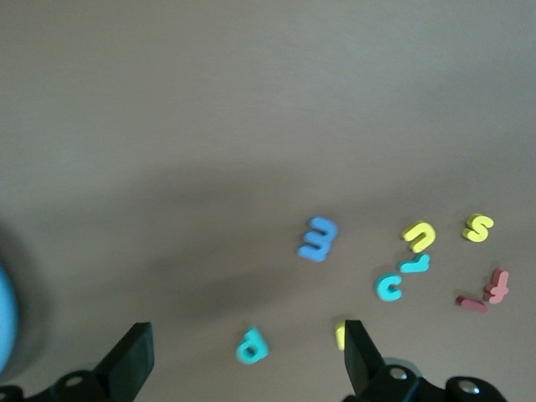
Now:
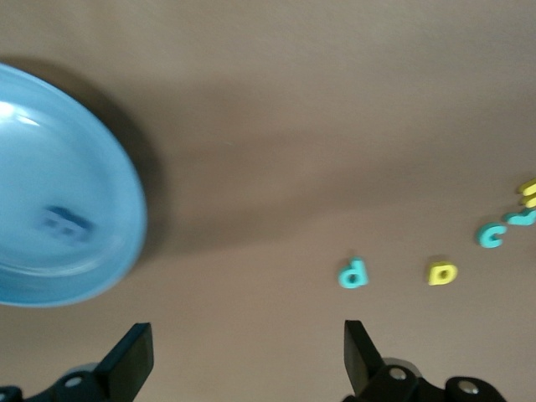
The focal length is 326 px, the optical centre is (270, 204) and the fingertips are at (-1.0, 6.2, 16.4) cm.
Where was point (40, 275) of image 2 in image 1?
out of view
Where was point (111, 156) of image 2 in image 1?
out of view
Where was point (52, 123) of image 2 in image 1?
out of view
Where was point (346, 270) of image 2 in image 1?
[243, 343]
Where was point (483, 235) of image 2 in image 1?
[380, 288]
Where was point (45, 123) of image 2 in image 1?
out of view
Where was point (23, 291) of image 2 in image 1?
out of view
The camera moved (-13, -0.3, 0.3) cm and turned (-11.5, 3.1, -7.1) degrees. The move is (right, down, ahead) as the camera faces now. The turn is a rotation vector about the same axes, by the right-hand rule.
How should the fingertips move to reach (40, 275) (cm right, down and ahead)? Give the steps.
In image 1: out of view, so can't triangulate
Estimated depth: about 28.5 cm
Right of the camera: about -20.4 cm
Down from the camera: about 6.2 cm
Offset = (right, down, depth) - fingertips = (-20.4, 6.2, 28.5) - (-1.0, 6.2, 16.4) = (-19.4, 0.0, 12.1) cm
If I closed now, would that point be between the fingertips? no
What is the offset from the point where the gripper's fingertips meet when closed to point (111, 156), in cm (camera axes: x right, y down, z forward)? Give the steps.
In image 1: out of view, so can't triangulate
Estimated depth: about 24.0 cm
Right of the camera = (x - centre x) * depth / focal length = (111 - 270) * 24.0 / 326 = -11.7 cm
Down from the camera = (y - centre y) * depth / focal length = (156 - 204) * 24.0 / 326 = -3.5 cm
Offset = (right, down, depth) - fingertips = (-11.7, -3.5, 24.0) - (-1.0, 6.2, 16.4) = (-10.7, -9.7, 7.6) cm
If I closed now, would that point be between the fingertips? no
